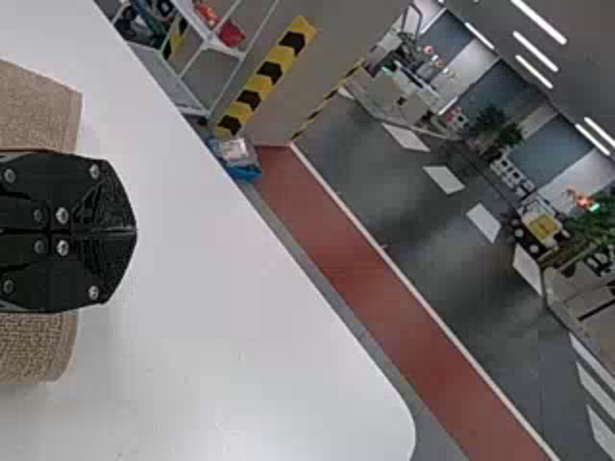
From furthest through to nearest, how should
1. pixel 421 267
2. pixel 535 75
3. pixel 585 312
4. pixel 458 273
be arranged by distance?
pixel 535 75, pixel 585 312, pixel 458 273, pixel 421 267

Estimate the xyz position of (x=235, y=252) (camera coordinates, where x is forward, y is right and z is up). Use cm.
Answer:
(40.6, -7.1, -2.2)

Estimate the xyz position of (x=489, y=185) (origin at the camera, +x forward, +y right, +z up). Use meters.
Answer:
(10.037, 4.204, 1.053)

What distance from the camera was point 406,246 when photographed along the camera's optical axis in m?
3.50

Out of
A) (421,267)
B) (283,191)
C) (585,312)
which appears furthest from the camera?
(585,312)

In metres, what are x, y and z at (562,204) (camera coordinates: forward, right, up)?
(9.539, 5.555, 0.570)

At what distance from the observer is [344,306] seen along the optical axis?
216.9 cm

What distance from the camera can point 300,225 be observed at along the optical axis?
8.064ft

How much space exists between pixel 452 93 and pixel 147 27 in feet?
26.23

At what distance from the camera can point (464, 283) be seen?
3899 mm

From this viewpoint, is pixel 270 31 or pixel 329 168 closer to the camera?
pixel 270 31

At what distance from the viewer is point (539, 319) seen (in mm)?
4931

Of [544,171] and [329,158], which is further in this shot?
[544,171]

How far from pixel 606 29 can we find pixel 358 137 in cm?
349.1

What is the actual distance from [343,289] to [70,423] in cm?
211.0

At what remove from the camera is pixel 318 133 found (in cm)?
399.1

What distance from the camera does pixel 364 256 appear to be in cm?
277.6

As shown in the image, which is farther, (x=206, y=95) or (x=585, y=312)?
(x=585, y=312)

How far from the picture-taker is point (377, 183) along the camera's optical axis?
423.9 cm

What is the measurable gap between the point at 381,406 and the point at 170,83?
7.515 feet

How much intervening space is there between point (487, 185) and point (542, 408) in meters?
7.58

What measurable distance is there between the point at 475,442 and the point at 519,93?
29.198ft

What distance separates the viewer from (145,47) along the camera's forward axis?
237.2cm
